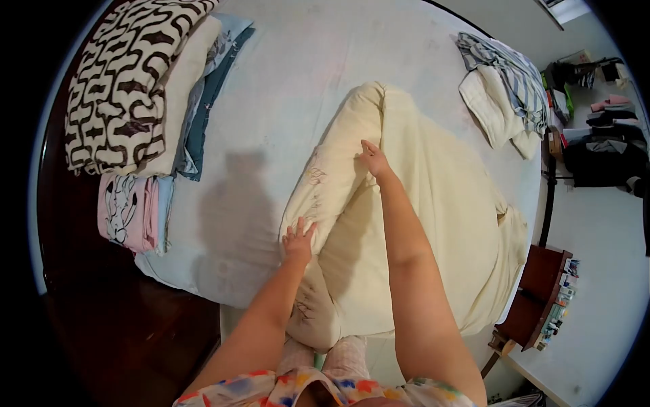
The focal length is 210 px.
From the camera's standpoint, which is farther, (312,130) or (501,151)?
(501,151)

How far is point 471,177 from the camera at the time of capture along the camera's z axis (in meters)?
0.730

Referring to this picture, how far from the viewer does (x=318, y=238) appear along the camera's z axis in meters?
0.677

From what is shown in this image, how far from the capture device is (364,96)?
572mm

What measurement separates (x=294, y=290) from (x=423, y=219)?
0.472 metres

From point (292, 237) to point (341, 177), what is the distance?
0.243 m

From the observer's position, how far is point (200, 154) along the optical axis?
2.088 feet

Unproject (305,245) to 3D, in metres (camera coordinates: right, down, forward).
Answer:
(-0.117, 0.107, 0.620)

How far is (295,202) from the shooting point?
2.194 ft

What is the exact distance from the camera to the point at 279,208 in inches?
27.74

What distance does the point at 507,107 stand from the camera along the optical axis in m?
0.619

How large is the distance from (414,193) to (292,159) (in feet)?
1.414

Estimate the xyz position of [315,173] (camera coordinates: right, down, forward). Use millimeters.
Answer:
(-86, -112, 625)

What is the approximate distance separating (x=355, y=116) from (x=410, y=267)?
1.567 feet

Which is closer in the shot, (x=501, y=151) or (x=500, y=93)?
(x=500, y=93)

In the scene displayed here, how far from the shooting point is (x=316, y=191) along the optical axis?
0.643 metres

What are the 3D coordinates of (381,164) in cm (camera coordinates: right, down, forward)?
(9.7, -11.5, 51.6)

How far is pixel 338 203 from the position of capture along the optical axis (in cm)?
66.6

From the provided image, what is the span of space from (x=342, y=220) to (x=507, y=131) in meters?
0.847

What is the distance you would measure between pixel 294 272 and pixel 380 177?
0.309 metres
